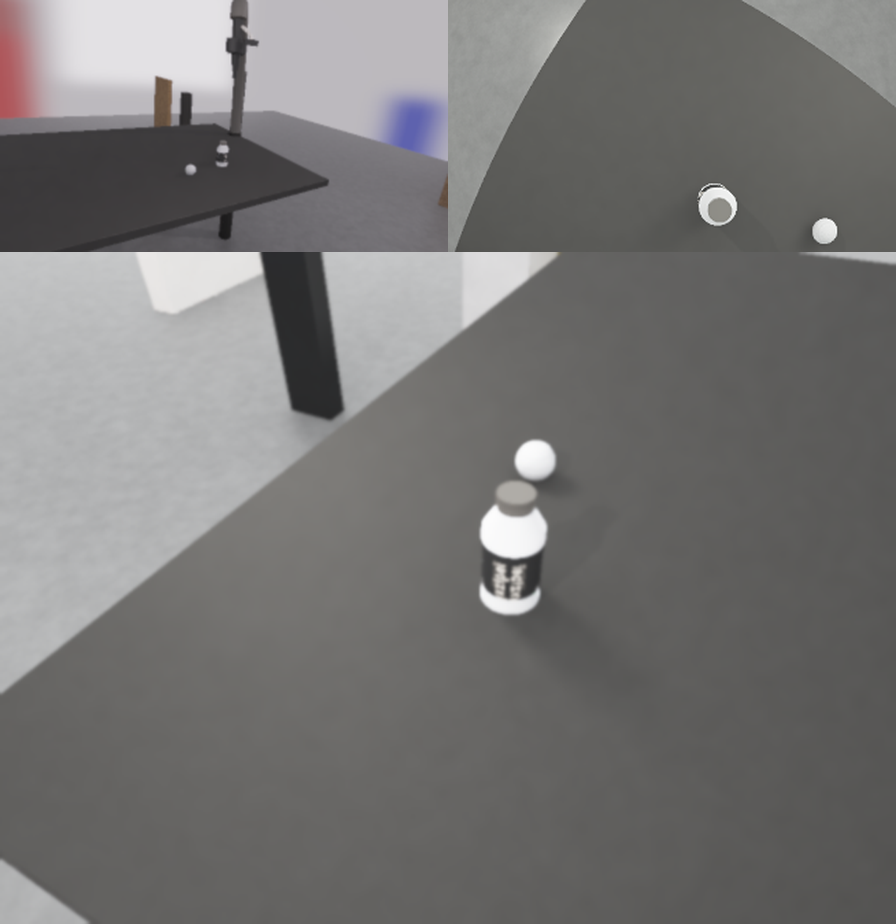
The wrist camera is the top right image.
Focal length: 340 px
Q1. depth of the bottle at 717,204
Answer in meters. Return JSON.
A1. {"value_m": 0.40}

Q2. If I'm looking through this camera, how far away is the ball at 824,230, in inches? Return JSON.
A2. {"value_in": 18}

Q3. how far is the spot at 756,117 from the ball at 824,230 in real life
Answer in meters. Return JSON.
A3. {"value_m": 0.20}

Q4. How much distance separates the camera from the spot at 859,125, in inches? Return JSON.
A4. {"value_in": 20}

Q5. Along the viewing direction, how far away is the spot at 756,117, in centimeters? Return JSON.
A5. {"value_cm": 51}

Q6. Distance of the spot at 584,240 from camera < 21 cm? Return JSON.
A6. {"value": false}

